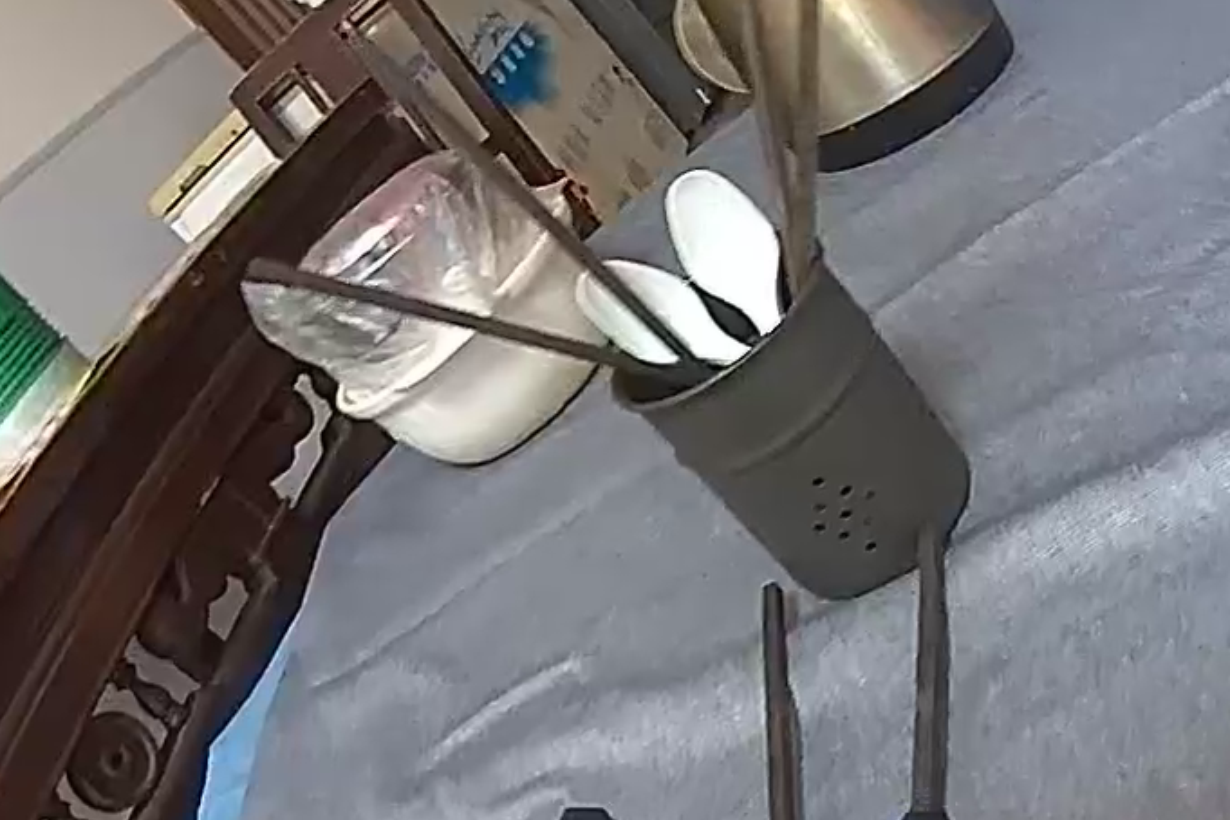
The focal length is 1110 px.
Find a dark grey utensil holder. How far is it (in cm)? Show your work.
Pixel: (819, 443)
Edge pixels: (725, 506), (898, 361)
Apparent size = √((898 − 725)² + (506 − 361)²) = 226 px
Real size ≈ 7.0 cm
Distance = focal length × real size ÷ apparent size = 1110 × 7.0 ÷ 226 = 34.4 cm
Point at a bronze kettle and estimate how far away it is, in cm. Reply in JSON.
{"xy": [909, 53], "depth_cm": 55.0}
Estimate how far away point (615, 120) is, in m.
2.406
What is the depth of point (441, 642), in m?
0.524
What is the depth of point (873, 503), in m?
0.340
